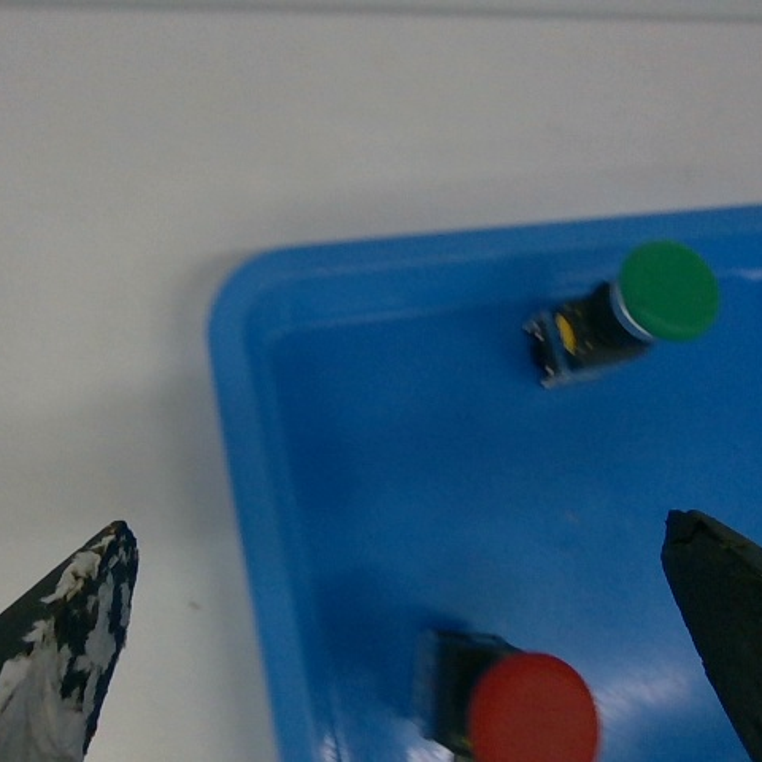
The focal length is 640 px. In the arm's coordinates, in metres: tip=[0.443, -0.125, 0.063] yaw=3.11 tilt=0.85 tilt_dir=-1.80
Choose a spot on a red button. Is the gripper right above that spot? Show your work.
Red button: pixel (532, 705)
Where the gripper would land: (296, 573)
Gap right in the image ~ 0.056 m
Gap up in the image ~ -0.038 m
Image right, in the arm's axes = (cos(yaw), sin(yaw)) = (cos(3.11), sin(3.11)) = (-1.000, 0.032)
Image up, in the arm's axes = (-sin(yaw), cos(yaw)) = (-0.032, -1.000)
Move = gap right * image right + gap up * image up = 0.056 * (-1.000, 0.032) + (-0.038) * (-0.032, -1.000) = (-0.055, 0.040) m
Goal = tip + move = (0.443, -0.125) + (-0.055, 0.040) = (0.388, -0.085) m
Distance to move = sqrt((-0.055)**2 + 0.040**2) = 0.068 m
Lined up (within 0.02 m)? 0.068 >= 0.02, so no
